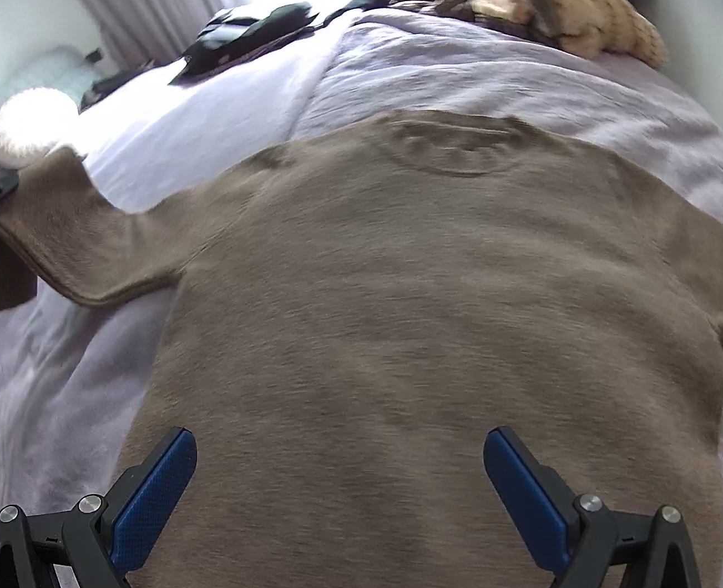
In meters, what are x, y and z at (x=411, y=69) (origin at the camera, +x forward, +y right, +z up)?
(0.355, 0.065, 0.279)

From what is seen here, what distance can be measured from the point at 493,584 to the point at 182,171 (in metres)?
0.459

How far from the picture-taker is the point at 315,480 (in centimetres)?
15.3

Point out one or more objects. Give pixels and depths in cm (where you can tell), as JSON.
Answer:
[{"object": "brown knit sweater", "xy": [403, 315], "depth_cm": 19.8}, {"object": "bed", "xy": [681, 121]}]

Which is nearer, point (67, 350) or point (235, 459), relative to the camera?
point (235, 459)

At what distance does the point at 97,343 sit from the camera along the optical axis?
23.0 cm

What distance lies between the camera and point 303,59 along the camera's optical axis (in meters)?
0.474

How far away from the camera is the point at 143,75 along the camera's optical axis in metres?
0.957

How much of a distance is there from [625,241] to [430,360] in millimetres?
182

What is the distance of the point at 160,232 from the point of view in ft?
0.977

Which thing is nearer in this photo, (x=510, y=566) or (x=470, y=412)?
(x=510, y=566)

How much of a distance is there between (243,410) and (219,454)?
3.0cm

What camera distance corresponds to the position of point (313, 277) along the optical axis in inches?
8.91

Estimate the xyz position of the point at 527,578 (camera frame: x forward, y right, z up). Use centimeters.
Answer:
(10.2, 8.1, -12.6)

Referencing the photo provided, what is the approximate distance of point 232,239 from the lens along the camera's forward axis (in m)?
0.258

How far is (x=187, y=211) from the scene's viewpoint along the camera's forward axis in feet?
1.005

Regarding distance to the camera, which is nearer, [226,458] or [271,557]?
[271,557]

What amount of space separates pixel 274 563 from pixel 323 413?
8.7 centimetres
